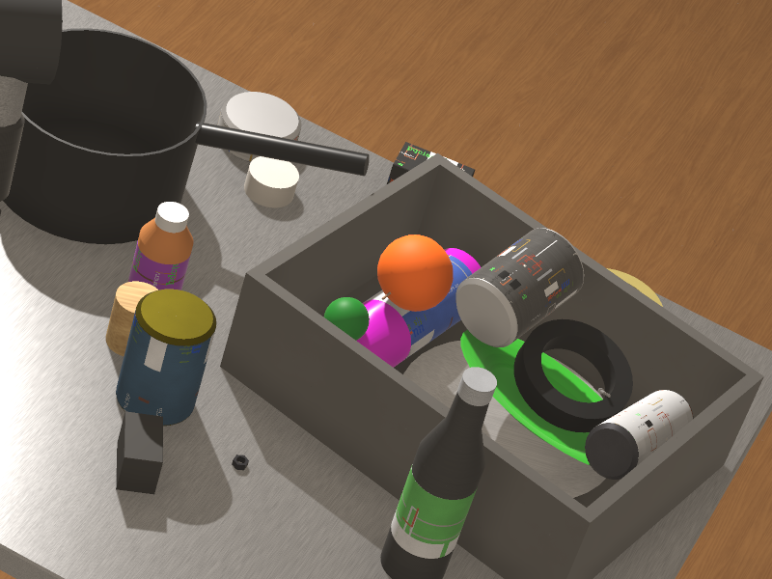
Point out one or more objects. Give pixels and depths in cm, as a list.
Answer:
- block [139, 453]: 239.3 cm
- ball [348, 317]: 252.1 cm

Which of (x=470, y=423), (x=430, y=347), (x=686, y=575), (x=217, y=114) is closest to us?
(x=470, y=423)

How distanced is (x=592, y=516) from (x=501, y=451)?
101 mm

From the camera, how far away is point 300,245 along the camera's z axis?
2.536m

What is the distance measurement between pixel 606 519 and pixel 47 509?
19.33 inches

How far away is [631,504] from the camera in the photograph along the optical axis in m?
2.429

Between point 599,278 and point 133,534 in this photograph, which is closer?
point 133,534

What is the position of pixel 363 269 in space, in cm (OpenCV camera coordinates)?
(-2.2, -2.0, 267.9)

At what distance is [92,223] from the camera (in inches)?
103.67

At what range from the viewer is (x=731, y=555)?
3.762 m

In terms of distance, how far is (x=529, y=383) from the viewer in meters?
2.517

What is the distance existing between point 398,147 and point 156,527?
1.954 m

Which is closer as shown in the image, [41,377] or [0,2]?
[0,2]

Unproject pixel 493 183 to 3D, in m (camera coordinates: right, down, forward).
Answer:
(0.169, -0.166, 4.269)

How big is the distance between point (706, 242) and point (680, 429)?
1.845 metres

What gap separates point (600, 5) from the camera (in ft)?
15.517

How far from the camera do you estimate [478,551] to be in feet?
8.039

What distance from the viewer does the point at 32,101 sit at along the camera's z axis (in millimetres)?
2741
